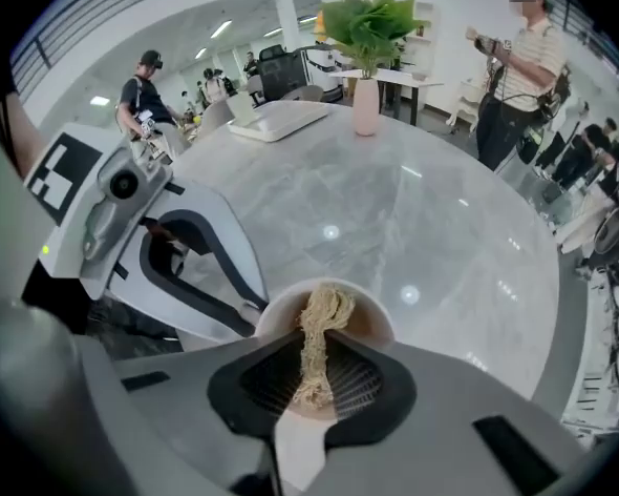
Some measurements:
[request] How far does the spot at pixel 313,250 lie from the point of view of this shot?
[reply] approximately 8.2 inches
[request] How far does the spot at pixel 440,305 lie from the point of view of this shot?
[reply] approximately 5.8 inches
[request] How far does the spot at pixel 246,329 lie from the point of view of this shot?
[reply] approximately 3.4 inches
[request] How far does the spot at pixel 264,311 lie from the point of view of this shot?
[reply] approximately 4.1 inches
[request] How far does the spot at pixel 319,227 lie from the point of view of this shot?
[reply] approximately 8.8 inches
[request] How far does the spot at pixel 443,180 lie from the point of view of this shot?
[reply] approximately 8.8 inches
